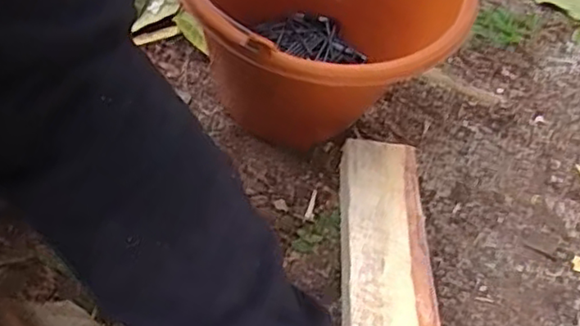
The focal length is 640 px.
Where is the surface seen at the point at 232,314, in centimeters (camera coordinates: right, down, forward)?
(-2.4, 6.2, 26.7)

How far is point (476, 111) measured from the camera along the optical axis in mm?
684

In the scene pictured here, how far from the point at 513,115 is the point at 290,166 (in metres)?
0.250

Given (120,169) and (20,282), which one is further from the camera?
(20,282)

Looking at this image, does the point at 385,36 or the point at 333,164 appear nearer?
the point at 333,164

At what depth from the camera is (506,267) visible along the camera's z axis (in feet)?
1.842

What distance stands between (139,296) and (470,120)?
48.7 cm

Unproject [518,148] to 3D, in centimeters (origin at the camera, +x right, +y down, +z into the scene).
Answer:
(22.6, -1.5, 65.9)

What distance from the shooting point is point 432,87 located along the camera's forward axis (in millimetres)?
699

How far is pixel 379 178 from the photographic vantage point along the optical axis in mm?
516

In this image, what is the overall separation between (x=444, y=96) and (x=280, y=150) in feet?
0.644

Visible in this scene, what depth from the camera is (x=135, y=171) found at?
253 millimetres

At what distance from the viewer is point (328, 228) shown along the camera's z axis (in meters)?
0.563

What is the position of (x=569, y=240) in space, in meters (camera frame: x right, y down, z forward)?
(0.246, 0.068, 0.591)

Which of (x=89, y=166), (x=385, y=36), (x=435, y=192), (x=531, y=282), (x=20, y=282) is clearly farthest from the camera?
(x=385, y=36)

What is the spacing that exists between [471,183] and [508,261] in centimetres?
8.8

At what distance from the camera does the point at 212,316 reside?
0.265 meters

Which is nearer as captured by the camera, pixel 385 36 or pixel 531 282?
pixel 531 282

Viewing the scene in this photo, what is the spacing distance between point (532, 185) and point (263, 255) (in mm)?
422

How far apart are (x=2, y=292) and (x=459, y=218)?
1.284 feet

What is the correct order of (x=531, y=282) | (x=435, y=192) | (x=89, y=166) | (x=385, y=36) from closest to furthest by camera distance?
(x=89, y=166)
(x=531, y=282)
(x=435, y=192)
(x=385, y=36)

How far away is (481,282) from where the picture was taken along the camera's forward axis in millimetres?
550

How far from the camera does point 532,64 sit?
2.414 ft
